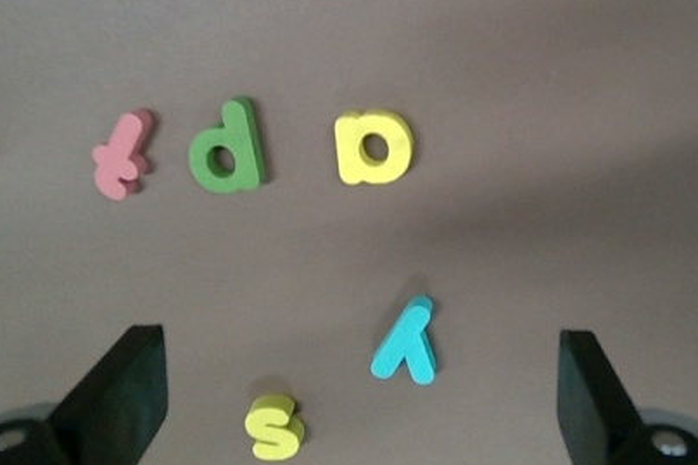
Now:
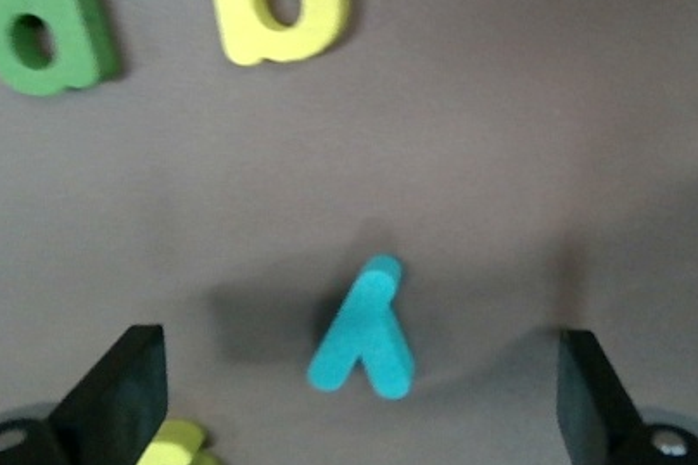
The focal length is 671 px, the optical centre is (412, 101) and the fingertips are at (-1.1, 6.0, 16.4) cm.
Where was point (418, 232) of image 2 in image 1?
[445, 282]
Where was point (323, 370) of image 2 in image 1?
[380, 366]
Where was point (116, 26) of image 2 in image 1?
[271, 154]
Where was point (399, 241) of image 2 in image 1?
[434, 286]
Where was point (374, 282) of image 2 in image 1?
[416, 313]
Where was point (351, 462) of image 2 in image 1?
[393, 424]
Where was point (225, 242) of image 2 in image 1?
[322, 285]
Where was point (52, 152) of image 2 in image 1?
[219, 225]
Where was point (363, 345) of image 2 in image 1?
[406, 351]
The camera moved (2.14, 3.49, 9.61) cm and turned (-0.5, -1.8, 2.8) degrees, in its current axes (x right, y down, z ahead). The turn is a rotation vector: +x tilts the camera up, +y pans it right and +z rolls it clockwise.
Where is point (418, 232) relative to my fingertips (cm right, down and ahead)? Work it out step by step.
Same point in image 1: (445, 282)
Lens distortion: small
With the camera's turn undone = (445, 282) rotated by (0.5, 1.8, -2.8) degrees = (475, 274)
Shift in x = 475 - 418 = 57 px
Pixels from centre = 475 - 412 = 63 px
Depth = (focal length * move right - pixels from centre * move ahead) / shift = (671 * 2.14 - 63 * 9.61) / 57 = (1435.94 - 605.43) / 57 = 830.51 / 57 = 14.6 cm
Right of the camera = (x - centre x) * depth / focal length = (418 - 412) * 14.6 / 671 = 0.1 cm
Down from the camera = (y - centre y) * depth / focal length = (232 - 101) * 14.6 / 671 = 2.9 cm
From the fingertips = (right, down, depth) - fingertips = (0.1, 2.9, 14.6) - (-1.1, 6.0, 16.4) = (1.2, -3.1, -1.8) cm
If I closed now, would that point be between the fingertips? no
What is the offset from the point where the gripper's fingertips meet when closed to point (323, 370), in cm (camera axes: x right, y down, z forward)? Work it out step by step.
Same point in image 1: (380, 366)
Lens distortion: small
With the camera's turn undone = (380, 366) rotated by (0.5, 1.8, -2.8) degrees = (414, 360)
Shift in x = 414 - 323 = 91 px
Pixels from centre = 414 - 412 = 2 px
Depth = (focal length * move right - pixels from centre * move ahead) / shift = (671 * 2.14 - 2 * 9.61) / 91 = (1435.94 - 19.22) / 91 = 1416.72 / 91 = 15.6 cm
Right of the camera = (x - centre x) * depth / focal length = (323 - 412) * 15.6 / 671 = -2.1 cm
Down from the camera = (y - centre y) * depth / focal length = (370 - 101) * 15.6 / 671 = 6.3 cm
From the fingertips = (right, down, depth) - fingertips = (-2.1, 6.3, 15.6) - (-1.1, 6.0, 16.4) = (-1.0, 0.3, -0.8) cm
If I closed now, would that point be between the fingertips? yes
